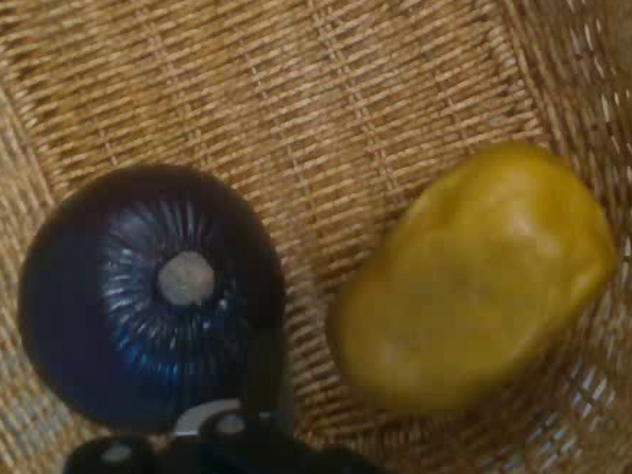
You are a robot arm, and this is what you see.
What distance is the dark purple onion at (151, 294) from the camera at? around 223 mm
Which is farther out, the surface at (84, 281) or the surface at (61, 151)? the surface at (61, 151)
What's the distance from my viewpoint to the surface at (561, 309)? around 247 mm
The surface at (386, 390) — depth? around 263 mm
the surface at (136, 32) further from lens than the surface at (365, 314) yes
